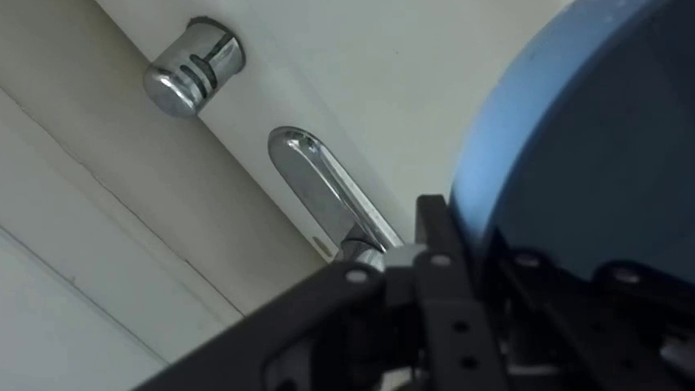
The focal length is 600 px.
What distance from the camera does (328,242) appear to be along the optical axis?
21.29 inches

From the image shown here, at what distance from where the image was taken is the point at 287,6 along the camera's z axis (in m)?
0.374

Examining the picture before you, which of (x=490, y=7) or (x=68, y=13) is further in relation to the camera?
(x=490, y=7)

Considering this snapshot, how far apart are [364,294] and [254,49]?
307 millimetres

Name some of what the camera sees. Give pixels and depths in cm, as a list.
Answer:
- blue bowl (682, 135): 17.4 cm

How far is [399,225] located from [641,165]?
31.0cm

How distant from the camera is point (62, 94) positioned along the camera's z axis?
0.428 meters

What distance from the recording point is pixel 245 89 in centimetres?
42.9

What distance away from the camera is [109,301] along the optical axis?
463 mm

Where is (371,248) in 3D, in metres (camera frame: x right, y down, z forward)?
(0.019, 0.043, 0.484)

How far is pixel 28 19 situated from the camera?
0.407 meters

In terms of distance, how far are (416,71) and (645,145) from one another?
0.304 meters

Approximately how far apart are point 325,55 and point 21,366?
0.294 m

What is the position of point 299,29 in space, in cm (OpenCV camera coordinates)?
(-3.2, -10.9, 38.3)

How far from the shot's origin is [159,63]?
365mm

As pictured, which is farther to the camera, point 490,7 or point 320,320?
point 490,7

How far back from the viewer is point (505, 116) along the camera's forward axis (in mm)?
133

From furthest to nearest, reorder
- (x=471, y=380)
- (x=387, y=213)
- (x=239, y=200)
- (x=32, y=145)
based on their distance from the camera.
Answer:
(x=239, y=200) > (x=387, y=213) > (x=32, y=145) > (x=471, y=380)
